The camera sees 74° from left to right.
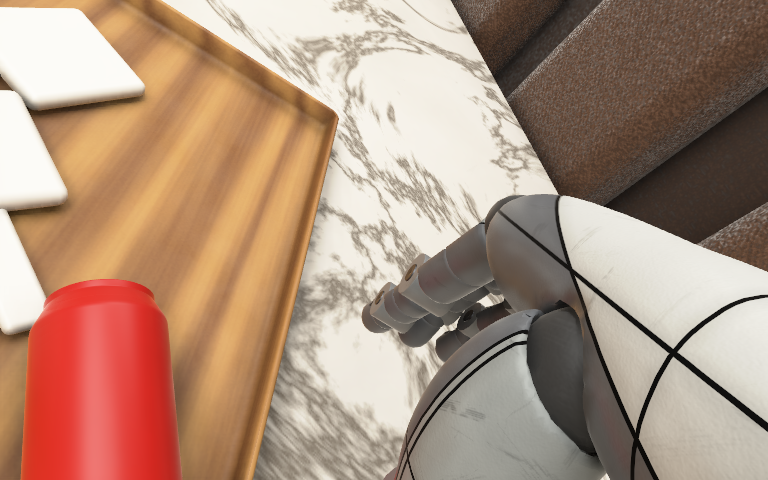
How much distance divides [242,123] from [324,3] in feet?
1.226

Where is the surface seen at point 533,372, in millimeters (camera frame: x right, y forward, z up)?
(24, 83, -22)

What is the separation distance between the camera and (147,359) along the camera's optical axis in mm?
237

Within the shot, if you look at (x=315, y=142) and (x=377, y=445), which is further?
(x=315, y=142)

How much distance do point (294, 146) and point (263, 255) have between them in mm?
147

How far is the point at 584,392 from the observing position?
0.075 m

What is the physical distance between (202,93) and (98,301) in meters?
0.279

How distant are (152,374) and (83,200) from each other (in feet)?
0.517

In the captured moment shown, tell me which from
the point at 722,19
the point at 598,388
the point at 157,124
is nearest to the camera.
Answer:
the point at 598,388

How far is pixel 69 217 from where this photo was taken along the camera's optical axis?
0.319 metres

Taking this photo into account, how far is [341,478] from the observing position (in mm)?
331

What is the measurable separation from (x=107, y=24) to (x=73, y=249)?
0.788ft

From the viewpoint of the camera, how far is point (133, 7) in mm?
471

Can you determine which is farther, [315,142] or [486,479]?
[315,142]

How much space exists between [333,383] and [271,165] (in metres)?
0.206

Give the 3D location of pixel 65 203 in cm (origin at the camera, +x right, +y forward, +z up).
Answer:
(-20.2, 32.2, 2.3)

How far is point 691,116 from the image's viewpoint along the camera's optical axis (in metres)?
0.776

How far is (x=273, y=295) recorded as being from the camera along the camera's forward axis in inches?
14.88

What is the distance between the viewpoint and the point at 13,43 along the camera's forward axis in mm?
353

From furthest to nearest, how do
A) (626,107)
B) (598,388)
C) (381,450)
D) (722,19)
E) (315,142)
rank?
(626,107) → (722,19) → (315,142) → (381,450) → (598,388)

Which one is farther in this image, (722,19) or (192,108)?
(722,19)

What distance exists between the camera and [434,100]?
78.7 centimetres

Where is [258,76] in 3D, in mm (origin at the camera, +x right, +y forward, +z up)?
(-127, 512, 165)
